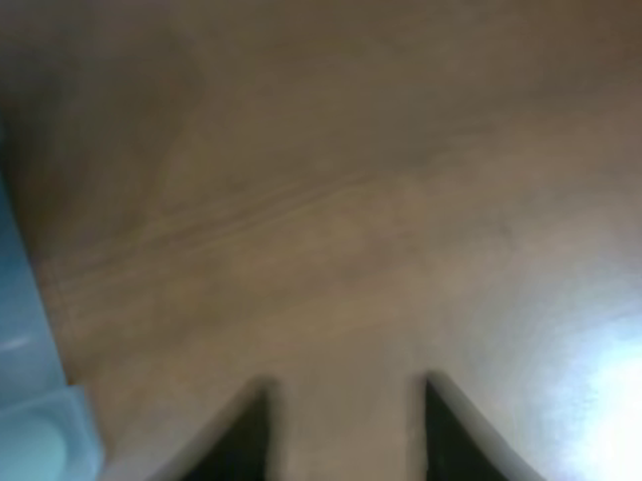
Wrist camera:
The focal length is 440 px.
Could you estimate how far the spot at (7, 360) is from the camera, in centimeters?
34.7 cm from the camera.
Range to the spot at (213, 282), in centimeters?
32.4 cm, roughly.
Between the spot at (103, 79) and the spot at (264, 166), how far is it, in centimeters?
Around 14.5 cm.
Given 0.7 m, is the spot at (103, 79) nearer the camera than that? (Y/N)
Y
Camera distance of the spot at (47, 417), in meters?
0.341 m from the camera.
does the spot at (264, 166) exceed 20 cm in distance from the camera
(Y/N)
Y
